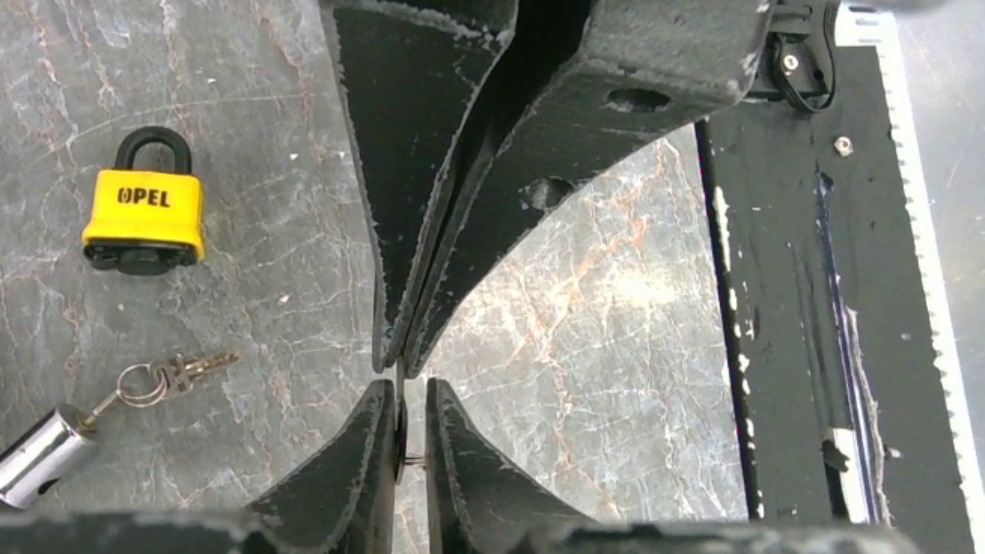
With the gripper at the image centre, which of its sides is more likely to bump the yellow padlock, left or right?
left
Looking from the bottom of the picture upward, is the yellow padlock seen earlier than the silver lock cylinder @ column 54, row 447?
no
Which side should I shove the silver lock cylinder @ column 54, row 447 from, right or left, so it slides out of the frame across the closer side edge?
right
